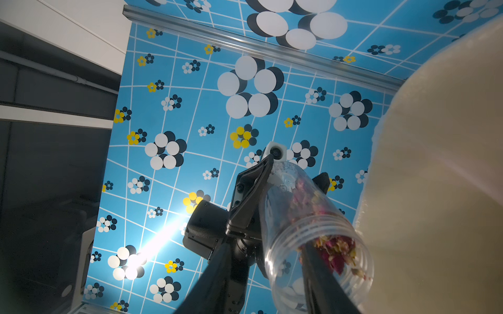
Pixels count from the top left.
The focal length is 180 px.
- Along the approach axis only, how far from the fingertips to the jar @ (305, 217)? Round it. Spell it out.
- two centimetres
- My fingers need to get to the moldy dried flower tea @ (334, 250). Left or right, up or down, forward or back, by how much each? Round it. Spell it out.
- right four centimetres; up zero centimetres; forward zero centimetres
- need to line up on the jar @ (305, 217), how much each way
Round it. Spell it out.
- right three centimetres; up one centimetre
